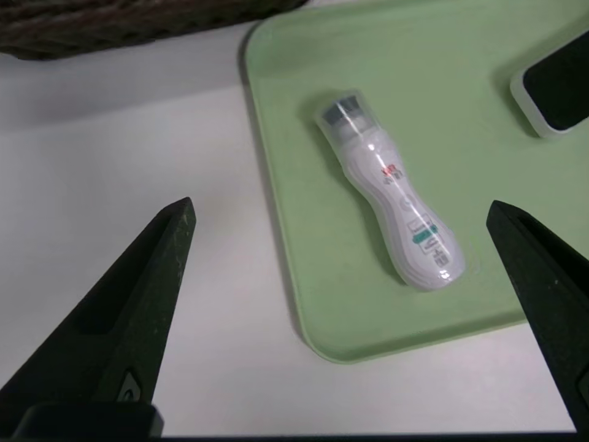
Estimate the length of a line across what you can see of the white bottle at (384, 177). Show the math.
True size ≈ 14.9 cm
Opposite edges: (341, 97), (443, 286)
Size in the image = √((443 − 341)² + (286 − 97)²) = 215 px
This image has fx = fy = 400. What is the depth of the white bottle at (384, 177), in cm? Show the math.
Depth = focal length × true size ÷ size in the image = 400 × 14.9 ÷ 215 = 27.7 cm
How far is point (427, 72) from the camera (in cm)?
31.5
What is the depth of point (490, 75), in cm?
31.7
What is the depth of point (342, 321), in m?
0.30
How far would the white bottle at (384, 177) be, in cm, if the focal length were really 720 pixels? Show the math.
Depth = focal length × true size ÷ size in the image = 720 × 14.9 ÷ 215 = 49.9 cm
